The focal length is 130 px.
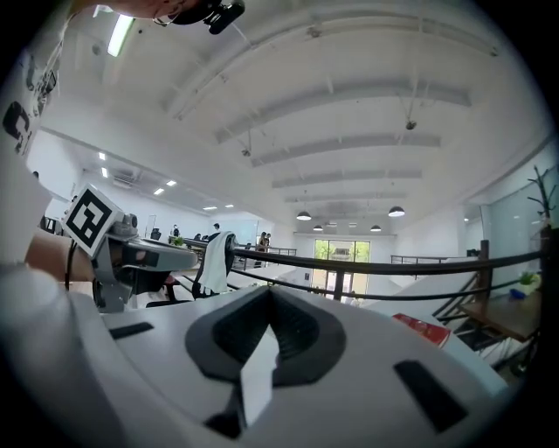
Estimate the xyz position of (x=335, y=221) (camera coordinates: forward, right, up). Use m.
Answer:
(6.019, 2.902, 0.037)

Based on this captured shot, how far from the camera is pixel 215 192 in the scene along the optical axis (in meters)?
3.229

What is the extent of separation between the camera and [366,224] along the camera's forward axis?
18.222 feet

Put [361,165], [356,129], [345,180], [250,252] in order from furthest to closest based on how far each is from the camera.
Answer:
[345,180]
[361,165]
[356,129]
[250,252]

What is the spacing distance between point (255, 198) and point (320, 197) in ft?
9.308

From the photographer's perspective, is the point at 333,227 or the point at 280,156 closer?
the point at 280,156

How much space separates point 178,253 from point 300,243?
623.1 cm

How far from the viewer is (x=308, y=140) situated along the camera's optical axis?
120.99 inches

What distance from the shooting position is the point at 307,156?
11.790 ft

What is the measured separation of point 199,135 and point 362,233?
277.17 inches

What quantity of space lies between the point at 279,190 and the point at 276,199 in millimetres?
402

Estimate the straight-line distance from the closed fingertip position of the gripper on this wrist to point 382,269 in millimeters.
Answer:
947

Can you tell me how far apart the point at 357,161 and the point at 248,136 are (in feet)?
10.496

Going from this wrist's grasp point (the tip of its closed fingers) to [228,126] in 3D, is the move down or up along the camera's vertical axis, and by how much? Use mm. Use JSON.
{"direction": "up", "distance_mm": 2278}

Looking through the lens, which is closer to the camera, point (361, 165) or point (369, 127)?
point (369, 127)

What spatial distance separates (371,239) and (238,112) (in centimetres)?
684.0

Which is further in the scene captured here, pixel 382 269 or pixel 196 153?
pixel 196 153

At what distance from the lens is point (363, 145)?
2.662 meters

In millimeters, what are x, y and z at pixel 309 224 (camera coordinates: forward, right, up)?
(6307, 1664, -90)

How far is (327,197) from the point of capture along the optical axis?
5.408 meters

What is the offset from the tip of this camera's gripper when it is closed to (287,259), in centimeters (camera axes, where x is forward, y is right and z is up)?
(91.0, 10.4, -23.7)

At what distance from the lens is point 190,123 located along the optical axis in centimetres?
229.4

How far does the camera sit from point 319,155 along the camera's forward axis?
3.488 m

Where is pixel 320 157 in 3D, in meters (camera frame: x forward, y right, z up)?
(3.602, 1.332, 1.926)

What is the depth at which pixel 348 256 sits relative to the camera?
5465mm

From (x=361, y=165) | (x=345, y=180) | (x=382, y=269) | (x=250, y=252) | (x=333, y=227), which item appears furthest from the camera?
(x=333, y=227)

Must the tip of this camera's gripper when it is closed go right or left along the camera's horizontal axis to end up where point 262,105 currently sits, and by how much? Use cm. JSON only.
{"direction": "left", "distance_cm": 24.5}
